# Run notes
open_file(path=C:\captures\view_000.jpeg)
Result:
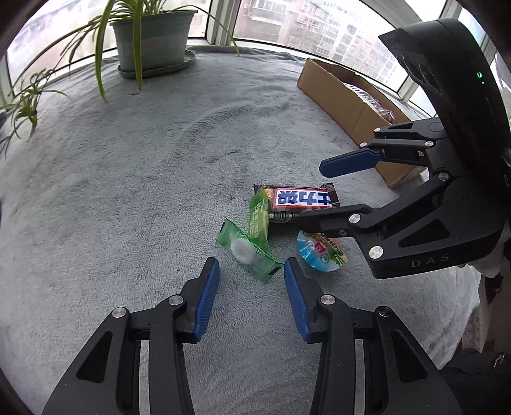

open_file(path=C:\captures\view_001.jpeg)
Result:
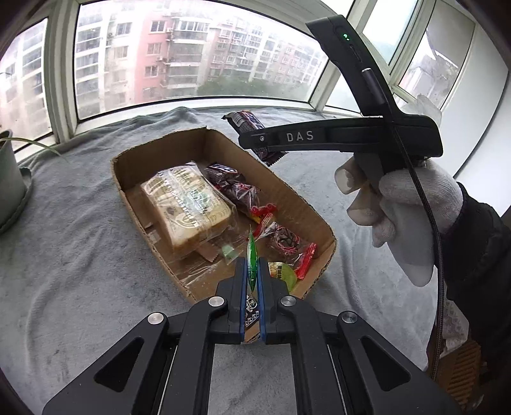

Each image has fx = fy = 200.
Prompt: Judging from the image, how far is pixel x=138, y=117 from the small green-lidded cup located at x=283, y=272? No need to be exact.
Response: ~42 centimetres

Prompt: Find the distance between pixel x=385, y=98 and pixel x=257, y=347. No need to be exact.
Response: ~24 centimetres

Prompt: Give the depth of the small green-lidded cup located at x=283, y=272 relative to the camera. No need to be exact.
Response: ~20 centimetres

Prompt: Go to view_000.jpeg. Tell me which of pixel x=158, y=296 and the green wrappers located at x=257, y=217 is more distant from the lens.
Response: the green wrappers located at x=257, y=217

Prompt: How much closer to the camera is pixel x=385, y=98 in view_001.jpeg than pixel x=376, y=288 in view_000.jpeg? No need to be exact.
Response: 7 centimetres

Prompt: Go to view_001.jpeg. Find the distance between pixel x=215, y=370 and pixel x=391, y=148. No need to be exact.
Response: ~23 centimetres

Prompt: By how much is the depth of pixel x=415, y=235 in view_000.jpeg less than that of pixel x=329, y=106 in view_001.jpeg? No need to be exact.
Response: 79 centimetres

